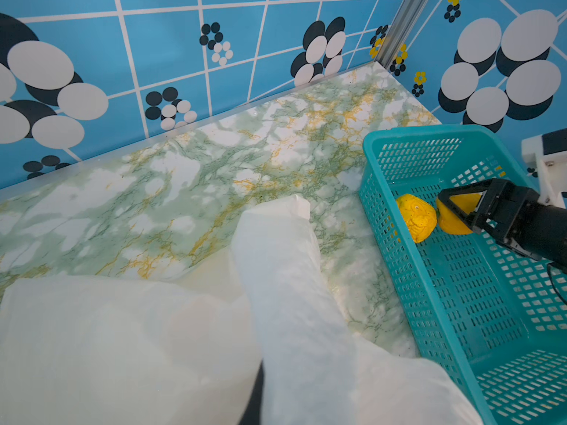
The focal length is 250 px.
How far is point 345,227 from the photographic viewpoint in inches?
15.96

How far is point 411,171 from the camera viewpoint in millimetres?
444

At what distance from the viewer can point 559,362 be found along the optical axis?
0.328 m

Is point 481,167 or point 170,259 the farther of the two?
point 481,167

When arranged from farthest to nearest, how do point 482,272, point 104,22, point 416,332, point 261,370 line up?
point 482,272 > point 416,332 > point 104,22 > point 261,370

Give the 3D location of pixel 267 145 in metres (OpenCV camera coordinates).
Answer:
(-0.028, -0.115, 0.440)

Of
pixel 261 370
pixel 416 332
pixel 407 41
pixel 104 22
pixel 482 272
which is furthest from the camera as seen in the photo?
pixel 407 41

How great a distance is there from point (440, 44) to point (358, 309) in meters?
0.582

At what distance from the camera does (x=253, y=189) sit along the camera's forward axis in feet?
1.311

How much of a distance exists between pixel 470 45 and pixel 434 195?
32.8 centimetres

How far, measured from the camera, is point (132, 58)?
31.7 cm

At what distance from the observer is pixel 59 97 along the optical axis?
0.305m

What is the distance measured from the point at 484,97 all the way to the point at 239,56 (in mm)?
530

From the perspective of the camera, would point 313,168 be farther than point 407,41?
No

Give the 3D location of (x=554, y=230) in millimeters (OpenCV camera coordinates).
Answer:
(289, 18, 266)

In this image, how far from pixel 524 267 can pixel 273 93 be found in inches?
20.86

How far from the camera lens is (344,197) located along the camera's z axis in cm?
42.9

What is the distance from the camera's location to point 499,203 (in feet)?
0.985

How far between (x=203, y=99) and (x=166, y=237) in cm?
23.9

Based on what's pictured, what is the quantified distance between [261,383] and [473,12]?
0.705m

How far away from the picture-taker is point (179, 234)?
0.350 meters

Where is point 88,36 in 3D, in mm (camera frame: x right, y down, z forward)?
(-228, -192, 274)

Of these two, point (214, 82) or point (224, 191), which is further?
point (214, 82)
